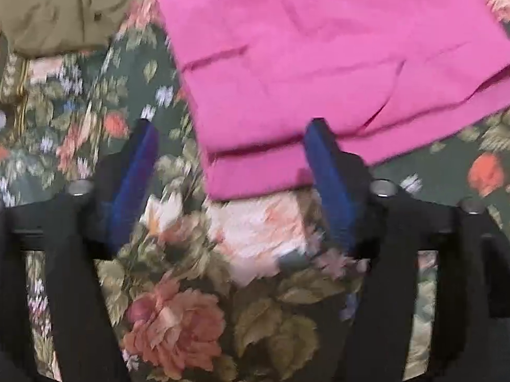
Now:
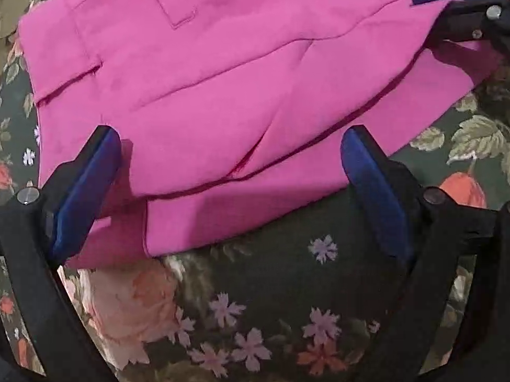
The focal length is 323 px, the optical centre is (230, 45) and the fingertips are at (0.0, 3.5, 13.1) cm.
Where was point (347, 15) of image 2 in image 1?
[423, 52]
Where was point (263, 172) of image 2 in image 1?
[378, 133]
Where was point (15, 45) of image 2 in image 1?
[133, 19]
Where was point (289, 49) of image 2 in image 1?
[390, 65]
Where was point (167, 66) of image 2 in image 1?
[301, 59]
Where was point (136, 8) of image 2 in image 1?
[272, 13]
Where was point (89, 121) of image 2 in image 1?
[238, 87]
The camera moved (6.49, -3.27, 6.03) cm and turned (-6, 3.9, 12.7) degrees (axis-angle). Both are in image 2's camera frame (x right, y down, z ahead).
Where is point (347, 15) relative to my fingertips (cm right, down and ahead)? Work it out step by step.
Match in image 1: (423, 52)
Lens distortion: too large to triangulate
Depth by eye ≈ 16.2 cm
Right of the camera ≈ 6.1 cm
Down from the camera ≈ -1.6 cm
From the fingertips = (right, down, depth) - fingertips = (6.1, -1.6, 16.2) - (0.0, 3.5, 13.1) = (6.1, -5.1, 3.1) cm
Between the fingers? no
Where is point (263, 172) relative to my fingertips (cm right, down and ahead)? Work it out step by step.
Match in image 1: (378, 133)
Lens distortion: large, but it has little effect on this depth
With the camera's turn undone = (378, 133) rotated by (6, -3.9, -12.7) degrees = (361, 65)
Disparity in y = 65 - 172 = -107 px
Pixels from centre = 65 - 45 = 20 px
Depth = (focal length · move down - pixels from centre · move ahead) / disparity = (323 · (-3.27) - 20 · 6.03) / (-107) = (-1056.21 - 120.6) / (-107) = -1176.81 / (-107) = 11.0 cm
Right of the camera ≈ 1.2 cm
Down from the camera ≈ 4.6 cm
From the fingertips = (right, down, depth) - fingertips = (1.2, 4.6, 11.0) - (0.0, 3.5, 13.1) = (1.2, 1.1, -2.1) cm
Between the fingers? yes
